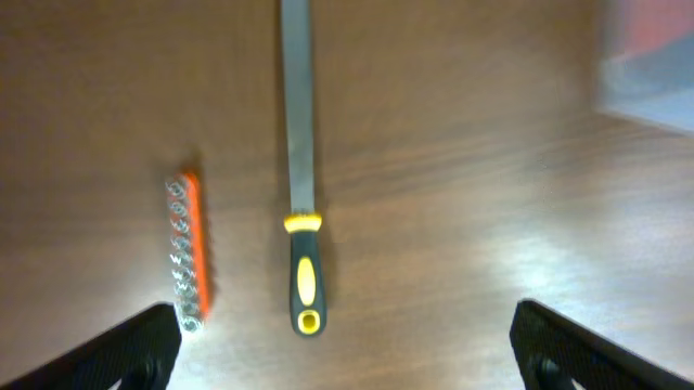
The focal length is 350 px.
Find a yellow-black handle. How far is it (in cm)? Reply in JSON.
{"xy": [301, 223], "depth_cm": 24.4}
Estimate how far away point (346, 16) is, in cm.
21.6
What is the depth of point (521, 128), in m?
0.249
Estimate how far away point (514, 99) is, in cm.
24.2
